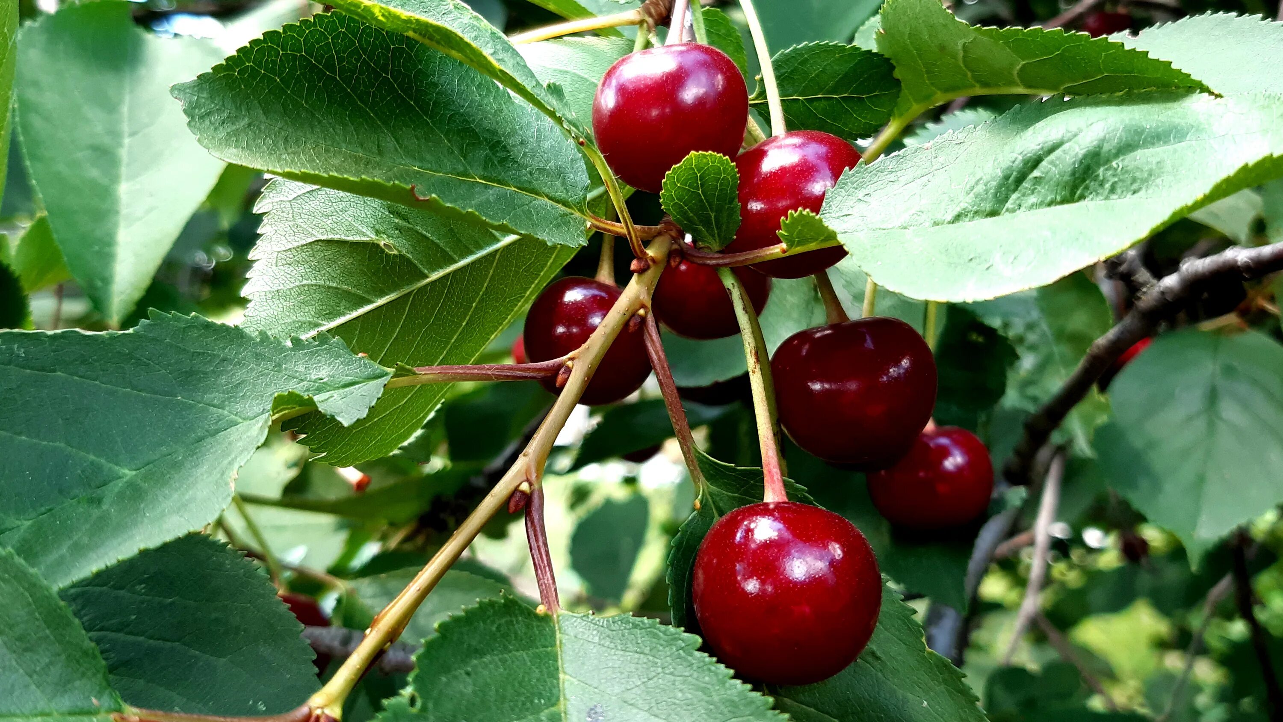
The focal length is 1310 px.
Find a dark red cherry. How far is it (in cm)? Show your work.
Location: (785, 593)
Endpoints: (699, 550), (873, 632)
Size in pixels = sqrt((873 - 699)**2 + (632 - 550)**2) = 192 px
True size ~ 1.9 cm
Depth = focal length * true size / size in pixels = 1310 * 1.9 / 192 = 13.0 cm
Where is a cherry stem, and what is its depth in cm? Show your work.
Location: (758, 386)
Endpoints: (728, 268), (779, 499)
Size in pixels = sqrt((779 - 728)**2 + (499 - 268)**2) = 237 px
True size ~ 2.6 cm
Depth = focal length * true size / size in pixels = 1310 * 2.6 / 237 = 14.4 cm
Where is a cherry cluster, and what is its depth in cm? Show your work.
Location: (820, 376)
Endpoints: (661, 48), (861, 648)
Size in pixels = sqrt((861 - 661)**2 + (648 - 48)**2) = 632 px
True size ~ 6.9 cm
Depth = focal length * true size / size in pixels = 1310 * 6.9 / 632 = 14.3 cm
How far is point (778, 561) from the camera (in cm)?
12.6
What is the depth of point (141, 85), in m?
0.219
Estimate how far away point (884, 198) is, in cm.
13.1
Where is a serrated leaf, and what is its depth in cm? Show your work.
Location: (389, 126)
Endpoints: (177, 87), (585, 184)
Size in pixels = sqrt((585 - 177)**2 + (184 - 87)**2) = 419 px
True size ~ 4.4 cm
Depth = focal length * true size / size in pixels = 1310 * 4.4 / 419 = 13.8 cm
